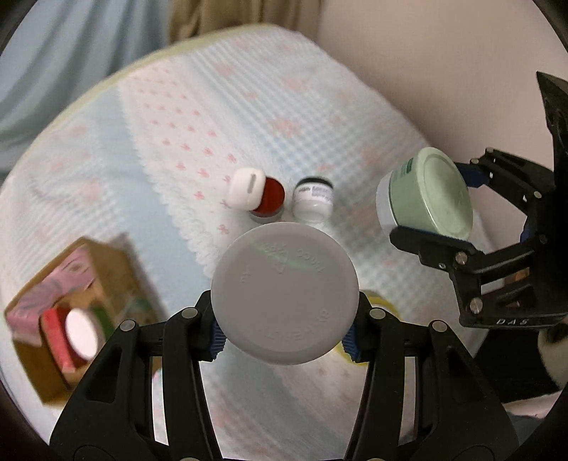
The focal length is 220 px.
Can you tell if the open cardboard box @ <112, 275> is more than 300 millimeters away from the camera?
no
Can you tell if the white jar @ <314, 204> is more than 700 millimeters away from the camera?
no
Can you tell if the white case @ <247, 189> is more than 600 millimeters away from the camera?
no
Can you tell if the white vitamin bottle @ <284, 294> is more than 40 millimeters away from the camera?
yes
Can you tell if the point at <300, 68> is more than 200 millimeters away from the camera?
yes
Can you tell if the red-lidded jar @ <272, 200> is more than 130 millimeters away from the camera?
yes
